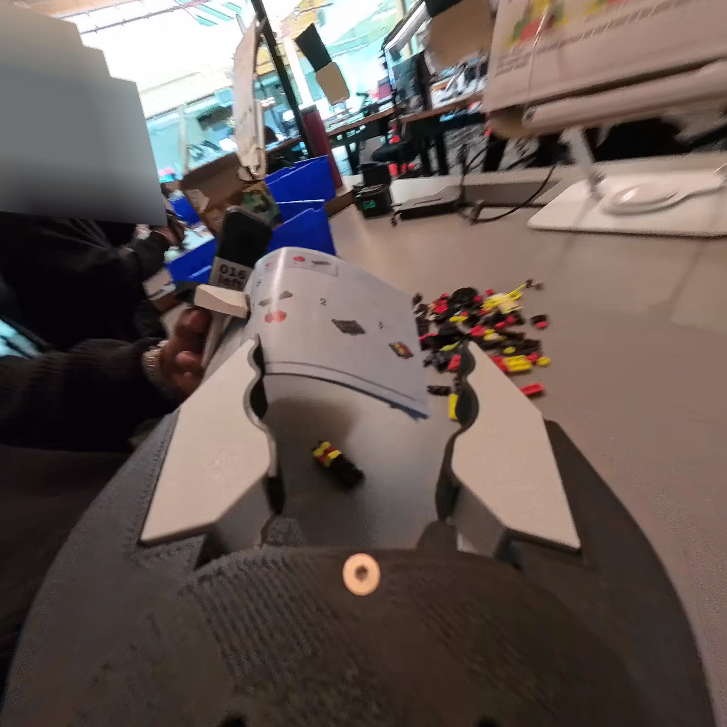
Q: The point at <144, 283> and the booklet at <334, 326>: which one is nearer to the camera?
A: Should be the booklet at <334, 326>.
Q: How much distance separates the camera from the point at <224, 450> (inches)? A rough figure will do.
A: 3 inches from the camera.
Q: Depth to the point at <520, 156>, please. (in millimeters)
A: 2163 millimeters from the camera.
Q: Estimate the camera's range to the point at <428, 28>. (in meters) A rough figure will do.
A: 1.61 meters, roughly.
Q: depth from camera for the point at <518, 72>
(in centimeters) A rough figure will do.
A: About 36 centimeters from the camera.
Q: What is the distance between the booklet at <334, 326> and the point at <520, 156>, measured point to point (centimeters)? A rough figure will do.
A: Estimated: 270 centimeters.
